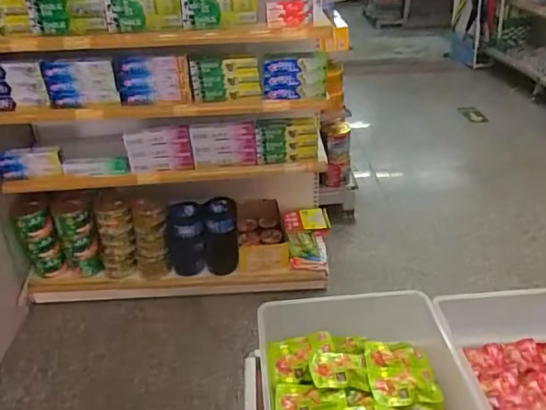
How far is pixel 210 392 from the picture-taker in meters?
1.68

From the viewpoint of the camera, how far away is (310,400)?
2.565 ft

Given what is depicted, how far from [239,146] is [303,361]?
98.2 centimetres

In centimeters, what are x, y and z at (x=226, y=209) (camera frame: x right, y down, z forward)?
(-17.5, 1.1, 182.3)

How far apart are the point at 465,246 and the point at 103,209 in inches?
61.06

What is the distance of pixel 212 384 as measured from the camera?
1.69m

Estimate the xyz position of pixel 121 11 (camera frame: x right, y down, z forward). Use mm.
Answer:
(-461, -590, 1394)

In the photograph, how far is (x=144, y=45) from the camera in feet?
4.77

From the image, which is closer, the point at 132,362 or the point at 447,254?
the point at 132,362

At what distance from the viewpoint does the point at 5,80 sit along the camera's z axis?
1.49m

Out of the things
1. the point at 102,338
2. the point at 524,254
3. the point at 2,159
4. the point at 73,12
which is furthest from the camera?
the point at 524,254

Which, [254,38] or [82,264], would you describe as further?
[82,264]

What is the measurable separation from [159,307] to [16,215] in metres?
0.65

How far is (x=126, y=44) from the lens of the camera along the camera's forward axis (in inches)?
56.95

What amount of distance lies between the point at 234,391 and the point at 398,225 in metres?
1.09

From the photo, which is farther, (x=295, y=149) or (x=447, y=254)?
(x=447, y=254)

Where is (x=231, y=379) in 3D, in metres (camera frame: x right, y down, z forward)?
(-0.140, 0.579, 1.710)

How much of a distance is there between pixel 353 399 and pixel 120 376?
1.20 meters

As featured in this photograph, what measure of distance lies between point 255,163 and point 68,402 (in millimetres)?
1007

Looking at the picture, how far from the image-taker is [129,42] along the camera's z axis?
1.45 metres

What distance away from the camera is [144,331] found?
189.4 cm

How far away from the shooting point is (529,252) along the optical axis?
2145mm

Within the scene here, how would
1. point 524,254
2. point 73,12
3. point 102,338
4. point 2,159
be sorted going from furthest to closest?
point 524,254, point 102,338, point 2,159, point 73,12
